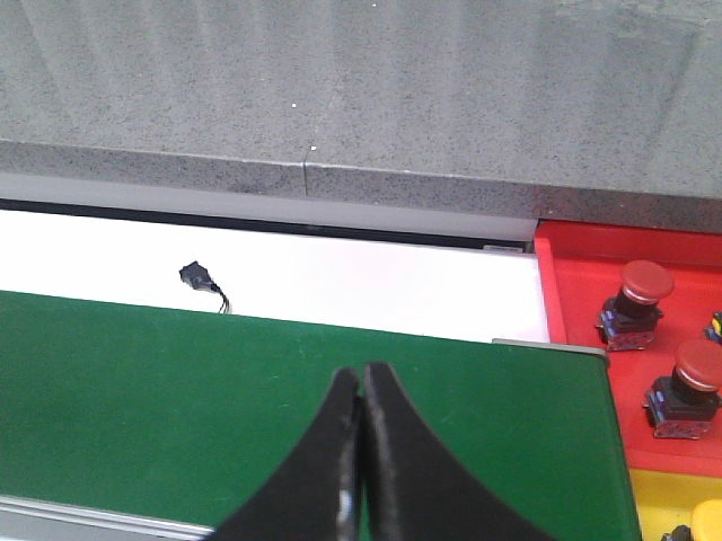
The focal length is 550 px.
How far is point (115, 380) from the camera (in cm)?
37.2
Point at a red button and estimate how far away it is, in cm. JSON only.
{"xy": [645, 278], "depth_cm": 42.9}
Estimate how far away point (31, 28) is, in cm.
75.4
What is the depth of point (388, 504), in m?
0.07
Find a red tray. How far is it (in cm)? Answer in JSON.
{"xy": [582, 256], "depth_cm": 54.4}
